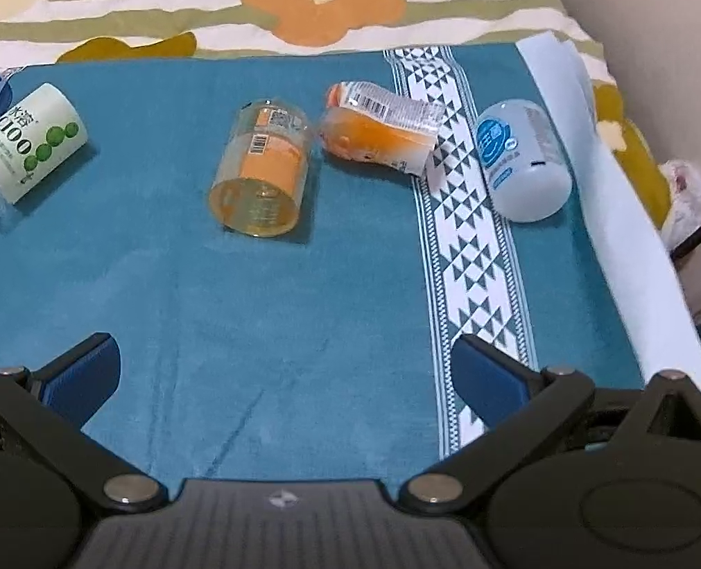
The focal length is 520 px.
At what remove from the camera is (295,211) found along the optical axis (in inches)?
12.94

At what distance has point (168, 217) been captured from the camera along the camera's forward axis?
1.171 feet

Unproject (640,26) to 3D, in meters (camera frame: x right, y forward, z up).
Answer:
(0.579, 0.790, 0.464)

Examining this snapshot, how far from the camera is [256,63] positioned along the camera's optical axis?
446 mm

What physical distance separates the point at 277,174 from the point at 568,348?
0.23 meters

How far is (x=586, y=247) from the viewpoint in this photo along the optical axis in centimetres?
36.7

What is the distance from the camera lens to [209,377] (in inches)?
12.04

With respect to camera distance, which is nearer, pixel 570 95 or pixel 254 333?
pixel 254 333

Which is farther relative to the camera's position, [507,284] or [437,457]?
[507,284]

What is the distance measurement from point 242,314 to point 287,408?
2.70 inches

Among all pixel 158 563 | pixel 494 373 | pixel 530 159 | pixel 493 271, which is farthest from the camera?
pixel 493 271

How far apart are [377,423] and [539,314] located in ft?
0.44

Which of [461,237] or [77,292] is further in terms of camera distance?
[461,237]

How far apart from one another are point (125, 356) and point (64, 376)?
0.738 feet

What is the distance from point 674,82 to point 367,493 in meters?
0.98

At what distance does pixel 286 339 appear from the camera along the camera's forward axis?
322 millimetres

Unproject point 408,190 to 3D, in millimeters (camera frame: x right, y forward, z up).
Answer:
(44, 384, 70)

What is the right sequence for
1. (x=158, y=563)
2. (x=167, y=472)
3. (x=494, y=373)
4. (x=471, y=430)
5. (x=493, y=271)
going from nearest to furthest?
(x=158, y=563), (x=494, y=373), (x=167, y=472), (x=471, y=430), (x=493, y=271)

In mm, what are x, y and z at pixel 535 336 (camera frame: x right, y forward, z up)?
(126, 336, -37)

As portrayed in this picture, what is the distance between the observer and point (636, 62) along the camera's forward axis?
83.2cm

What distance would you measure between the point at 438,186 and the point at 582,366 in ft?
0.56

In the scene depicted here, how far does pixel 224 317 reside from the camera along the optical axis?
1.069 feet

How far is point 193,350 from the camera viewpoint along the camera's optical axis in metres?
0.31
